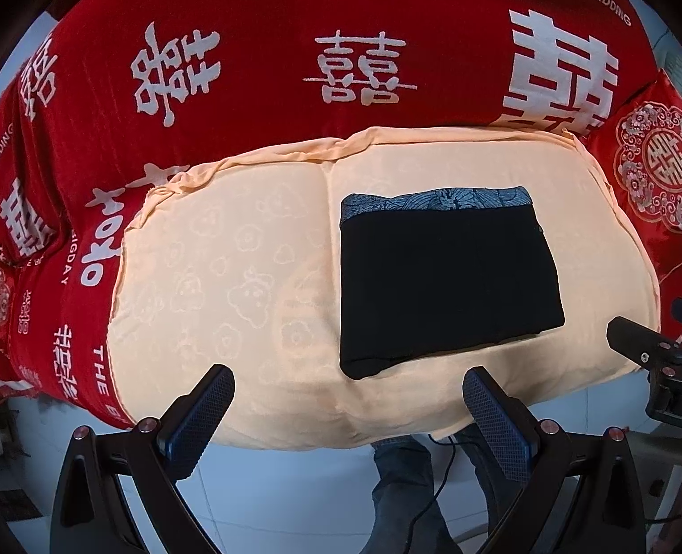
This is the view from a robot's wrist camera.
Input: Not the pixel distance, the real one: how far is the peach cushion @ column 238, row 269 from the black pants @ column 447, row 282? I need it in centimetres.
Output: 29.6 cm
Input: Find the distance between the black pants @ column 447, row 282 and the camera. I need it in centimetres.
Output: 29.4 cm
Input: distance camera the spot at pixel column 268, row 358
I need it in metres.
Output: 0.345 m
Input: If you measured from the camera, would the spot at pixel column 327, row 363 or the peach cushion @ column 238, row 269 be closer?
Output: the spot at pixel column 327, row 363
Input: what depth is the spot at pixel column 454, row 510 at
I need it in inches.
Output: 26.0 in
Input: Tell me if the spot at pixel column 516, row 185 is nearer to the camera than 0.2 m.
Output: nope
